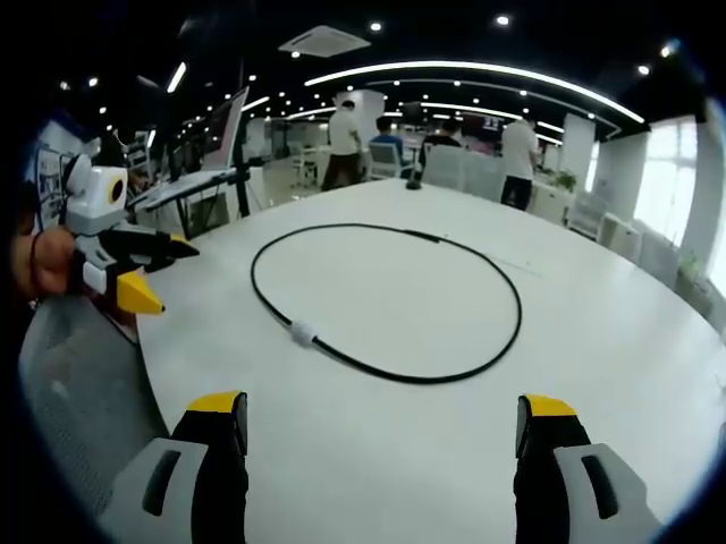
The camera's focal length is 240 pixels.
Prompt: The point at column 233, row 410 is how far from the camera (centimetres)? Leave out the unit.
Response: 7.7

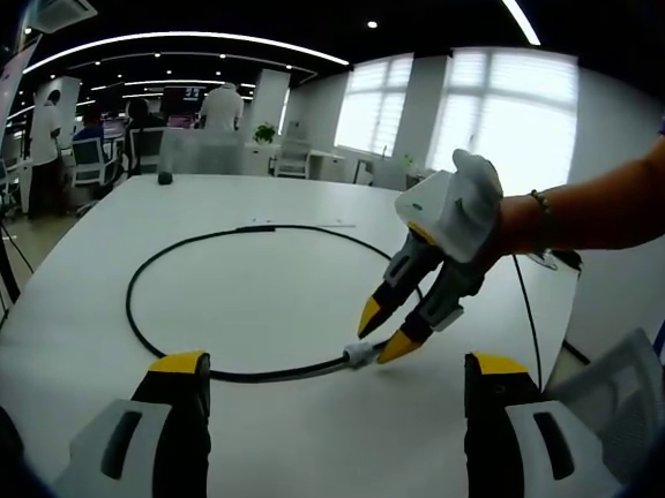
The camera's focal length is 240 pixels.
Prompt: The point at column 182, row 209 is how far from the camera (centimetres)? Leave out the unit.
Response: 52.9

